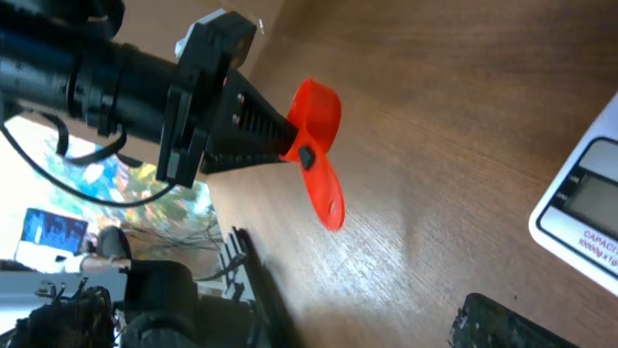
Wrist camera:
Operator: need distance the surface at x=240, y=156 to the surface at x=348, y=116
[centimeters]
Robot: 21.6 centimeters
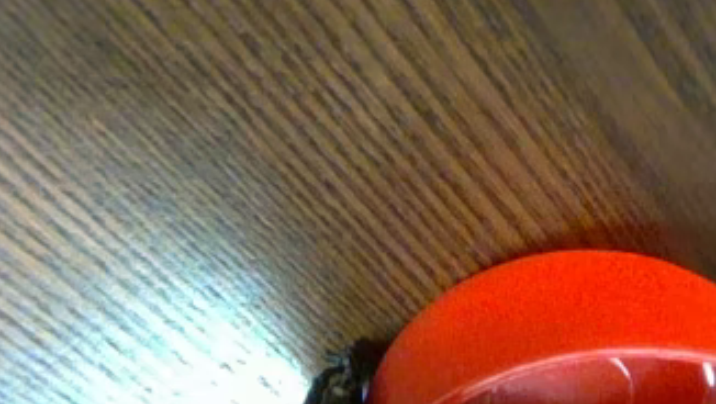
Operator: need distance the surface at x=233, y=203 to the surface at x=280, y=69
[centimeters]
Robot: 1.8 centimeters
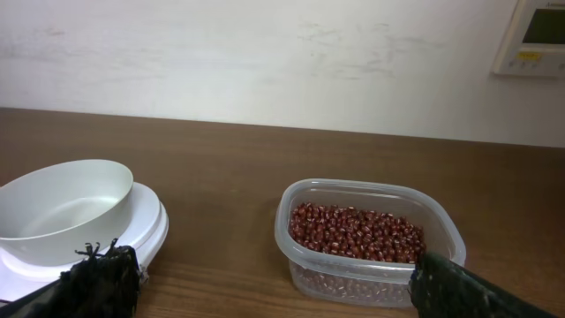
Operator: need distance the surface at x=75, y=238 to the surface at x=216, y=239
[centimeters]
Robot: 14.2 centimeters
